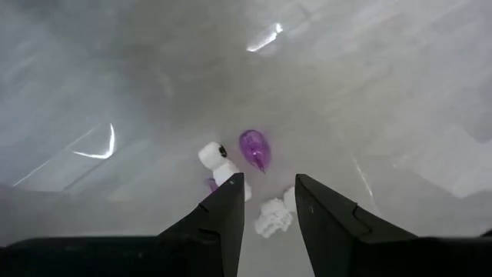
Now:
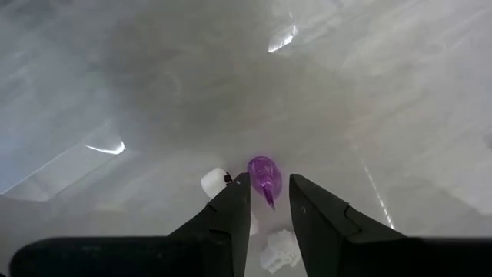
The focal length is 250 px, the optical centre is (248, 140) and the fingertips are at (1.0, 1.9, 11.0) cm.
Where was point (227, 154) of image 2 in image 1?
[220, 129]
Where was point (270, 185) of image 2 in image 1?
[260, 154]
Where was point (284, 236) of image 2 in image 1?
[276, 204]
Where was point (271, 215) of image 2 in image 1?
[263, 181]
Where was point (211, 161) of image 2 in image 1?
[205, 137]
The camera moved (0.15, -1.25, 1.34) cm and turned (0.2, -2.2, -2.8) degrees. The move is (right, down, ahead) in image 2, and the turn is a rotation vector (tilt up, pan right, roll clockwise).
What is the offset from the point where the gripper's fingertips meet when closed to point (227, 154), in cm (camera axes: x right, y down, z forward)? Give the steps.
Same point in image 1: (220, 129)
Lens distortion: small
With the camera's turn undone = (220, 129) rotated by (-0.2, 2.2, 2.8) degrees = (230, 129)
Shift in y = 129 − 154 = -25 px
Pixels from centre = 129 − 140 = -11 px
Depth = (focal length × move down − pixels from centre × move ahead) ÷ shift = (250 × (-1.25) − (-11) × 1.34) ÷ (-25) = (-312.5 − (-14.74)) ÷ (-25) = -297.76 ÷ (-25) = 11.9 cm
Right of the camera = (x − centre x) × depth ÷ focal length = (227 − 248) × 11.9 ÷ 250 = -1.0 cm
Down from the camera = (y − centre y) × depth ÷ focal length = (154 − 140) × 11.9 ÷ 250 = 0.7 cm
From the fingertips = (right, down, depth) − fingertips = (-1.0, 0.7, 11.9) − (1.0, 1.9, 11.0) = (-2.0, -1.2, 0.9) cm
Between the fingers? maybe
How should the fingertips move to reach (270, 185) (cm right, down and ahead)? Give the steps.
Same point in image 1: (260, 154)
Lens distortion: small
With the camera's turn undone = (260, 154) rotated by (-0.2, 2.2, 2.8) degrees = (269, 156)
Shift in y = 156 − 185 = -29 px
Pixels from centre = 156 − 140 = 16 px
Depth = (focal length × move down − pixels from centre × move ahead) ÷ shift = (250 × (-1.25) − 16 × 1.34) ÷ (-29) = (-312.5 − 21.44) ÷ (-29) = -333.94 ÷ (-29) = 11.5 cm
Right of the camera = (x − centre x) × depth ÷ focal length = (270 − 248) × 11.5 ÷ 250 = 1.0 cm
Down from the camera = (y − centre y) × depth ÷ focal length = (185 − 140) × 11.5 ÷ 250 = 2.1 cm
From the fingertips = (right, down, depth) − fingertips = (1.0, 2.1, 11.5) − (1.0, 1.9, 11.0) = (0.0, 0.2, 0.5) cm
Between the fingers? yes
